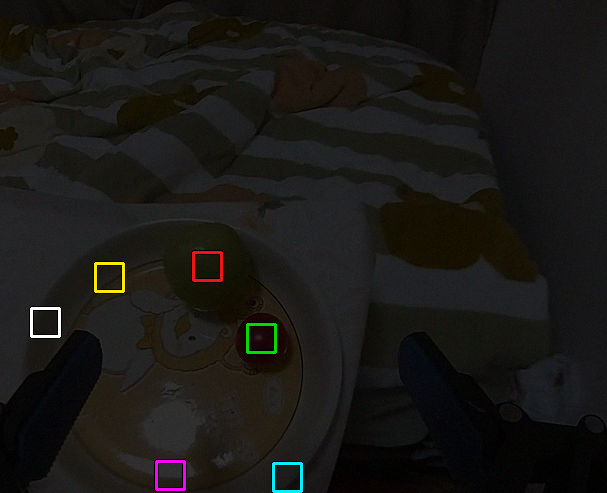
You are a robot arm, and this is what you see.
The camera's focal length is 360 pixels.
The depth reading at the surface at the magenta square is 6.5 inches.
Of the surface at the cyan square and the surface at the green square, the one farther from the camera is the surface at the green square.
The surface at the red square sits 7.9 inches from the camera.
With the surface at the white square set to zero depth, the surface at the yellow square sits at 1.7 inches.
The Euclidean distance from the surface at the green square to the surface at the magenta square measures 4.0 inches.
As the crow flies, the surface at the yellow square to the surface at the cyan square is 7.2 inches.
